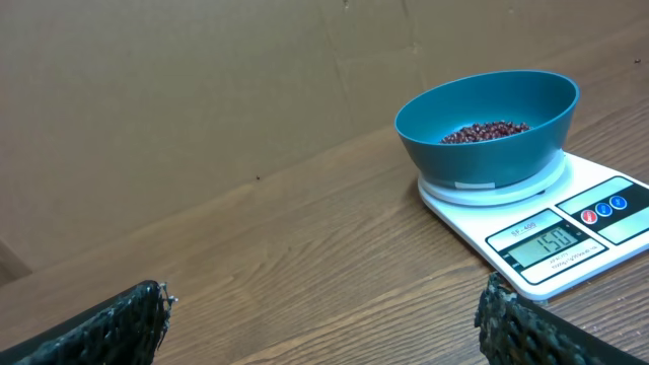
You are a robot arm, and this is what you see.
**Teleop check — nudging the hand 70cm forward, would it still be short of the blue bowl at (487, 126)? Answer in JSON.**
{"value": false}

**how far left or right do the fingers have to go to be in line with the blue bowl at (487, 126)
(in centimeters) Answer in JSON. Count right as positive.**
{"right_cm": 18.9}

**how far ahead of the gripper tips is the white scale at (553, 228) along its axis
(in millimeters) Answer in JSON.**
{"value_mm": 160}

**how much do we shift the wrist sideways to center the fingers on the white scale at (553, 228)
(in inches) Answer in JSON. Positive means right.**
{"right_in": 7.5}

